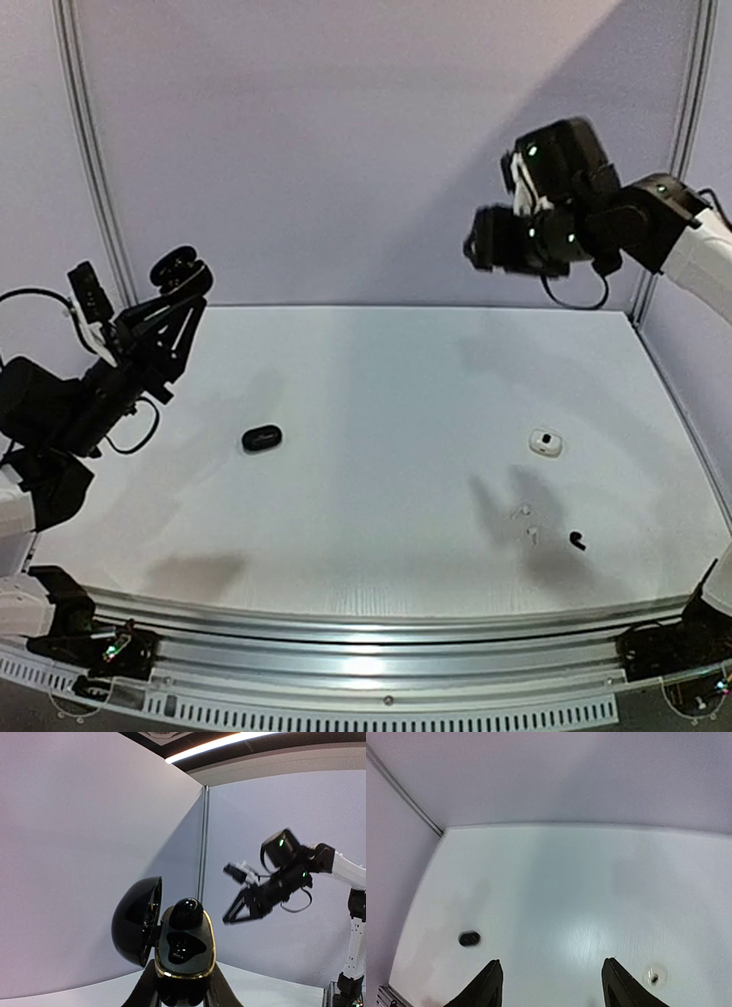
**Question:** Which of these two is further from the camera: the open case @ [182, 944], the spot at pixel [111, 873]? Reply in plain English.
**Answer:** Of the two, the open case @ [182, 944] and the spot at pixel [111, 873], the farther is the spot at pixel [111, 873].

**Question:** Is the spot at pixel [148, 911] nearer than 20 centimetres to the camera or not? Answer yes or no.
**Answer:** yes

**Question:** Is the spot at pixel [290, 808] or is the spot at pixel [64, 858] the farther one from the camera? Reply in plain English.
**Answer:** In this photo, of the spot at pixel [290, 808] and the spot at pixel [64, 858], the more distant one is the spot at pixel [290, 808].

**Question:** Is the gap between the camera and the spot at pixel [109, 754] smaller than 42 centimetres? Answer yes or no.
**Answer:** no

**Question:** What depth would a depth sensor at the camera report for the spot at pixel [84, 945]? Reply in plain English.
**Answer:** From where the picture was taken, the spot at pixel [84, 945] is about 55.7 centimetres away.

